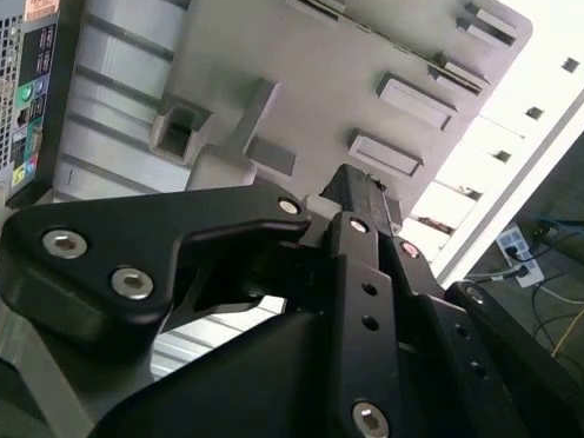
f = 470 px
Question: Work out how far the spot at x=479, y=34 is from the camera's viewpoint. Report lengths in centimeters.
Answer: About 28.8cm

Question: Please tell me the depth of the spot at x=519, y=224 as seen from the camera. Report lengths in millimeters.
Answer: About 1317mm

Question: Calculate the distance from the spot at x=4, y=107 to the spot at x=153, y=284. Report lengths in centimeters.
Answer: About 29.2cm

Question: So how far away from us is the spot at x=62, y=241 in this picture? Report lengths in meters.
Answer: About 0.075m

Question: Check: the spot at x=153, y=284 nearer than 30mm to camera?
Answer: No

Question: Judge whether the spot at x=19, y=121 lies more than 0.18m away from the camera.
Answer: Yes

